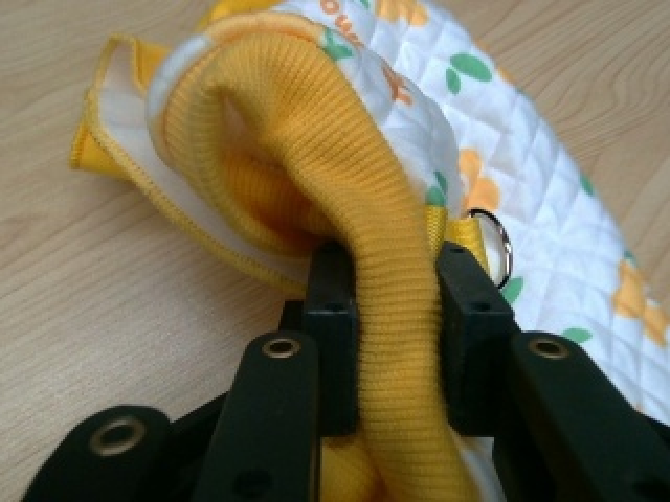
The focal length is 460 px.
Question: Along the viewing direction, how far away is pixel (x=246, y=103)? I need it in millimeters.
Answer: approx. 86 mm

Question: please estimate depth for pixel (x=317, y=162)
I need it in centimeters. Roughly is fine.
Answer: approx. 9 cm

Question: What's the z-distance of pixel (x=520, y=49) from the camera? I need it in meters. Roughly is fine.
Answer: approx. 0.22 m

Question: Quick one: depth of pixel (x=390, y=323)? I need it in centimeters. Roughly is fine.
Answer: approx. 8 cm

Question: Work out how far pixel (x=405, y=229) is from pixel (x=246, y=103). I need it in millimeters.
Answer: approx. 38 mm

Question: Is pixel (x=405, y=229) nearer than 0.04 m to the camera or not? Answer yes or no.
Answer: no

